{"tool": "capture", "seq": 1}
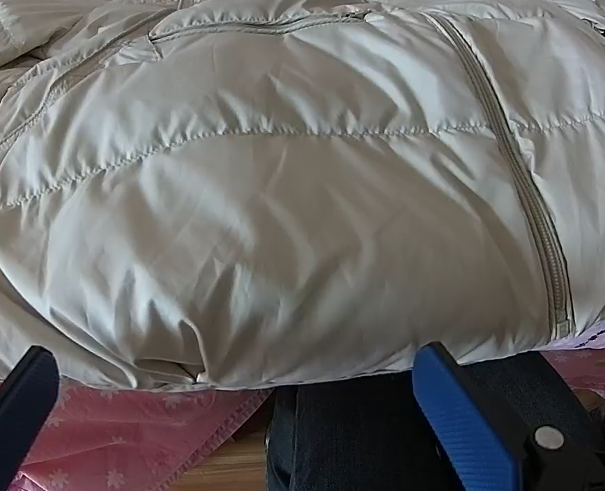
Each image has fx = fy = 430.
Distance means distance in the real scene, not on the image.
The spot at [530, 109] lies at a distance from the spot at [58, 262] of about 20.3 cm.
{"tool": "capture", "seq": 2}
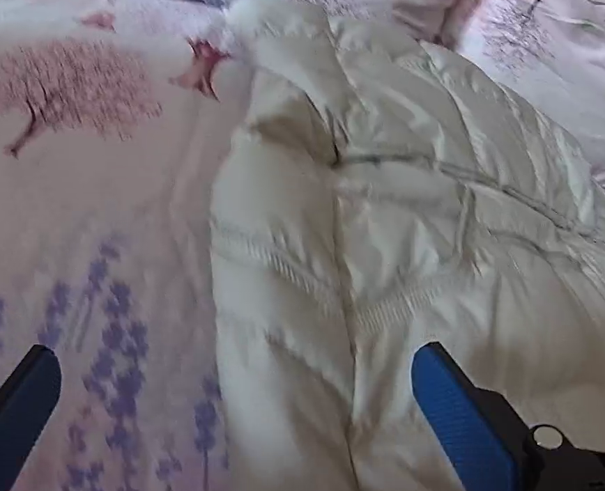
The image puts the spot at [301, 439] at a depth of 11.5 cm.
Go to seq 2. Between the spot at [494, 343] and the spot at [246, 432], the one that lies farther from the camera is the spot at [494, 343].
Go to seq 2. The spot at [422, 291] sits 17.5 cm from the camera.
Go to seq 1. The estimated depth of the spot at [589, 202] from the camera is 14.7 cm.
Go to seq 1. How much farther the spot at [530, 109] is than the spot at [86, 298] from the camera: 4.9 cm.
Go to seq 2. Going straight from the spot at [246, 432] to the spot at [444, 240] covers 12.8 cm.
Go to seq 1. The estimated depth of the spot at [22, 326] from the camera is 11.8 cm.
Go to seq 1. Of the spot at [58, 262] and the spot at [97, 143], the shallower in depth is the spot at [58, 262].
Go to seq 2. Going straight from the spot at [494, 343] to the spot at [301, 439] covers 9.5 cm.
